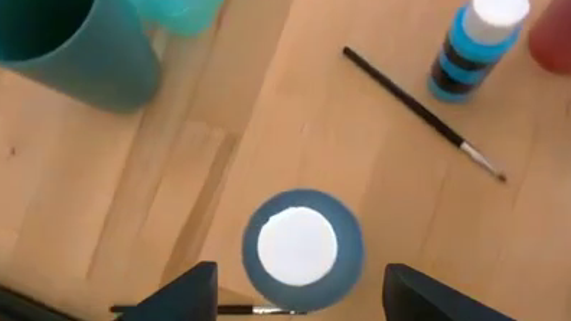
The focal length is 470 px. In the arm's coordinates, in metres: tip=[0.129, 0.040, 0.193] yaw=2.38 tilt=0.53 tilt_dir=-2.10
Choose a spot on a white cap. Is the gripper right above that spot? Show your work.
White cap: pixel (299, 245)
Going straight down, the gripper lands at: (306, 282)
Error right in the picture: about -0.003 m
Error up in the picture: about 0.013 m
Picture right, in the arm's axes = (cos(yaw), sin(yaw)) = (cos(2.38), sin(2.38)) = (-0.724, 0.690)
Picture up, in the arm's axes = (-sin(yaw), cos(yaw)) = (-0.690, -0.724)
Move = error right * picture right + error up * picture up = -0.003 * (-0.724, 0.690) + 0.013 * (-0.690, -0.724) = (-0.007, -0.011) m
Goal = tip + move = (0.129, 0.040) + (-0.007, -0.011) = (0.122, 0.029) m
Distance to move = sqrt((-0.007)^2 + (-0.011)^2) = 0.013 m
Lined up (within 0.02 m)? 0.013 < 0.02, so yes
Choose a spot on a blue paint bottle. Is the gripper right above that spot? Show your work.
Blue paint bottle: pixel (485, 30)
Going straight down, the gripper lands at: (306, 282)
Error right in the picture: about 0.087 m
Error up in the picture: about 0.123 m
Picture right, in the arm's axes = (cos(yaw), sin(yaw)) = (cos(2.38), sin(2.38)) = (-0.724, 0.690)
Picture up, in the arm's axes = (-sin(yaw), cos(yaw)) = (-0.690, -0.724)
Move = error right * picture right + error up * picture up = 0.087 * (-0.724, 0.690) + 0.123 * (-0.690, -0.724) = (-0.148, -0.029) m
Goal = tip + move = (0.129, 0.040) + (-0.148, -0.029) = (-0.019, 0.011) m
Distance to move = sqrt((-0.148)^2 + (-0.029)^2) = 0.151 m
Lined up (within 0.02 m)? 0.151 >= 0.02, so no
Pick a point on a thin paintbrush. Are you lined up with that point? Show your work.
Thin paintbrush: pixel (394, 89)
Going straight down, the gripper lands at: (306, 282)
Error right in the picture: about 0.056 m
Error up in the picture: about 0.131 m
Picture right, in the arm's axes = (cos(yaw), sin(yaw)) = (cos(2.38), sin(2.38)) = (-0.724, 0.690)
Picture up, in the arm's axes = (-sin(yaw), cos(yaw)) = (-0.690, -0.724)
Move = error right * picture right + error up * picture up = 0.056 * (-0.724, 0.690) + 0.131 * (-0.690, -0.724) = (-0.131, -0.056) m
Goal = tip + move = (0.129, 0.040) + (-0.131, -0.056) = (-0.002, -0.016) m
Distance to move = sqrt((-0.131)^2 + (-0.056)^2) = 0.142 m
Lined up (within 0.02 m)? 0.142 >= 0.02, so no
